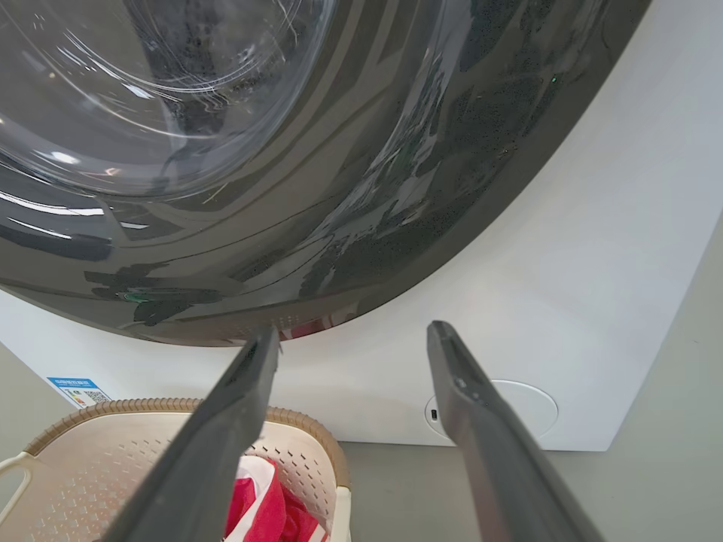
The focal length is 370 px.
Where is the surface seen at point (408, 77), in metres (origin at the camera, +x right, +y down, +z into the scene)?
(0.019, -0.080, 0.161)

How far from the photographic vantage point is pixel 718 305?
1.687 feet

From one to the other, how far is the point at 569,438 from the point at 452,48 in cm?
35.7

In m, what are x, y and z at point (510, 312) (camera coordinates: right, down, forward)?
(0.102, 0.028, 0.259)

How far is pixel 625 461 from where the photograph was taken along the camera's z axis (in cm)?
36.3

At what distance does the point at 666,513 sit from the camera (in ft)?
1.051

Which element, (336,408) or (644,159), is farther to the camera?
(336,408)

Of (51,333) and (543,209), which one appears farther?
(51,333)

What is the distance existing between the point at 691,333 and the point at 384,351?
0.454 meters

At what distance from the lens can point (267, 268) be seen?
211mm

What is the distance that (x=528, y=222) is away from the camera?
21.7 cm

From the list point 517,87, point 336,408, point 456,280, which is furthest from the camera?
point 336,408

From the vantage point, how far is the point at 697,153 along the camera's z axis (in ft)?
0.609

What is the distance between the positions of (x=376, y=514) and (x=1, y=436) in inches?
20.87

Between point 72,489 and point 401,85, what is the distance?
0.440 m

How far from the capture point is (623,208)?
20.7cm

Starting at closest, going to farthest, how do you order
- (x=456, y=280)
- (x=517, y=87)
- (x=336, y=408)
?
(x=517, y=87)
(x=456, y=280)
(x=336, y=408)

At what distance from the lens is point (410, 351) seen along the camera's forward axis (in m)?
0.291

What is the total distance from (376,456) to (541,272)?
279mm

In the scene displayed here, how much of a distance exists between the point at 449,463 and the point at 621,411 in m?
0.169

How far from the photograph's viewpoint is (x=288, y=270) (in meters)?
0.211

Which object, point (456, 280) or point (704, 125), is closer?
point (704, 125)

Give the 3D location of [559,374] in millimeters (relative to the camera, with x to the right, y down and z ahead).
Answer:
(157, 82, 293)
